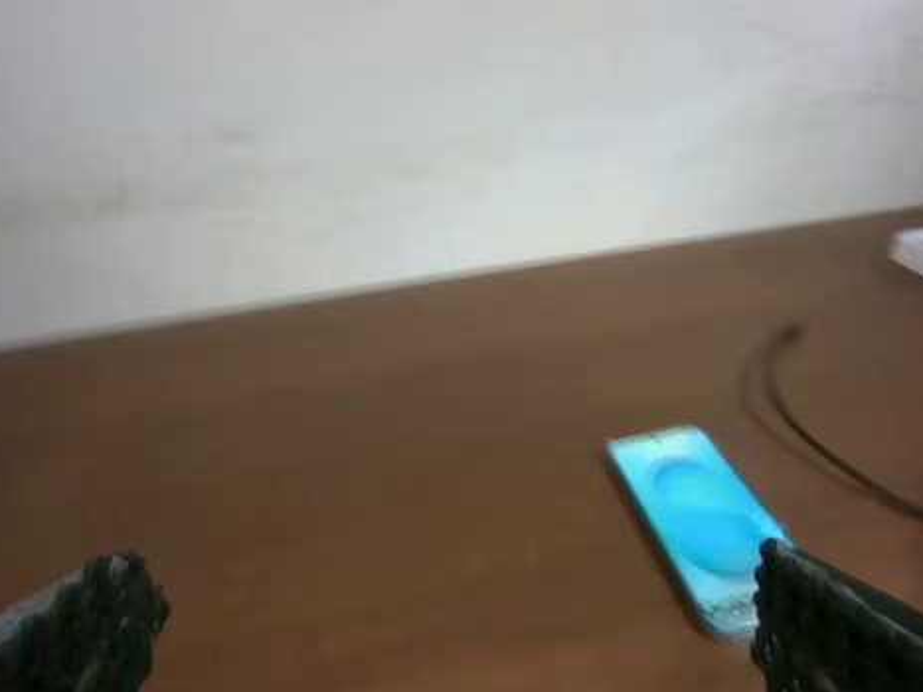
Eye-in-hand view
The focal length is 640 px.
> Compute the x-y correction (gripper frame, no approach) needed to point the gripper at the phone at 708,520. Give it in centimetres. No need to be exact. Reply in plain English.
The gripper should go 14 cm to the right and 18 cm down.
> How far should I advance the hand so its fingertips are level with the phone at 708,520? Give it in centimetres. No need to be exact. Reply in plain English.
22 cm in the pointing direction.
